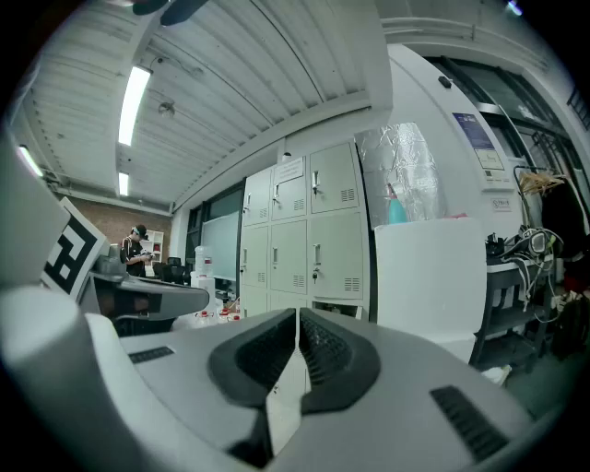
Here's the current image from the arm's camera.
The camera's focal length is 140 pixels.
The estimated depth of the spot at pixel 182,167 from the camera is 223.3 cm.
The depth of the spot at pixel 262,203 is 99.0 cm.
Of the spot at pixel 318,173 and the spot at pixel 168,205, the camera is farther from the spot at pixel 168,205.
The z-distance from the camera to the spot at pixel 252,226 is 101.0 cm.
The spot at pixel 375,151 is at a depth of 68.8 cm.
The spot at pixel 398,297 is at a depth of 46.3 cm.
